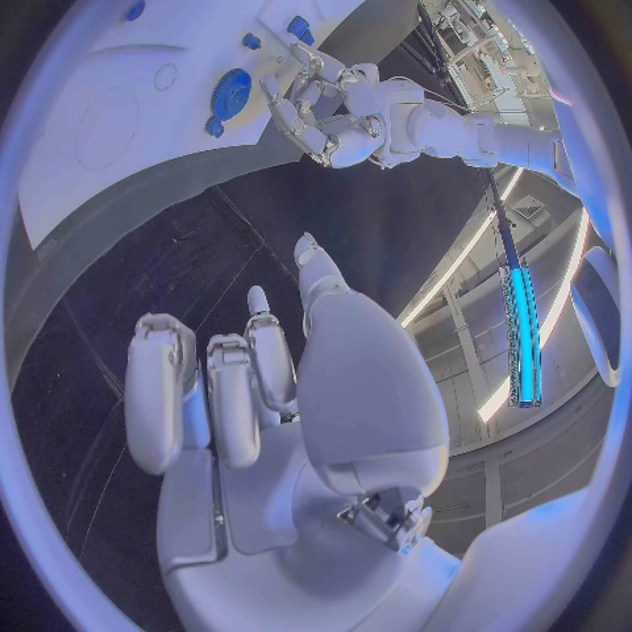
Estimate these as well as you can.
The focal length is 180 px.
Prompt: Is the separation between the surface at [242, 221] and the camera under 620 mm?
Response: no

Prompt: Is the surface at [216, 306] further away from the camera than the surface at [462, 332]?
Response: no

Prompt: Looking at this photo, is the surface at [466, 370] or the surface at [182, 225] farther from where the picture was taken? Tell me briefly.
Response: It's the surface at [466, 370].

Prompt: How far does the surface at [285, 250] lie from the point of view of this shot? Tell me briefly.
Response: I'd estimate 1026 mm.

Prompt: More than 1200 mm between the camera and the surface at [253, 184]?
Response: no

